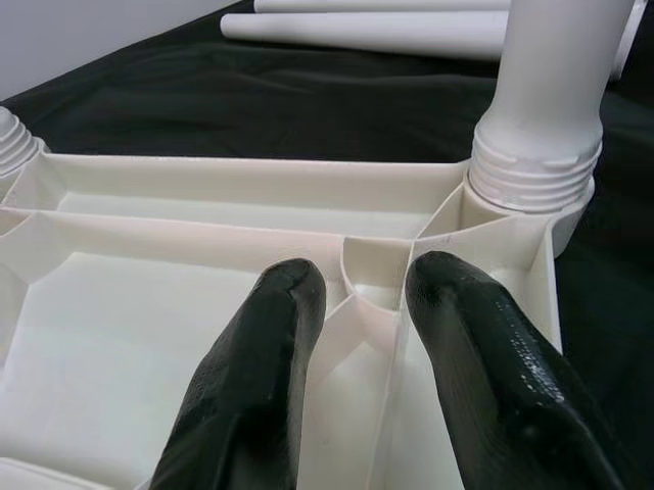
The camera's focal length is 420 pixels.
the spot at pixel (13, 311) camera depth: 203 millimetres.
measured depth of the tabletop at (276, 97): 337 millimetres.
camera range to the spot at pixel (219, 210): 233 millimetres.
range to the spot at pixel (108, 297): 204 millimetres.
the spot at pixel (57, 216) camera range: 224 millimetres.
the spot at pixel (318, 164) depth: 212 millimetres.
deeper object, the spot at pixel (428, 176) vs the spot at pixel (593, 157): The spot at pixel (428, 176).
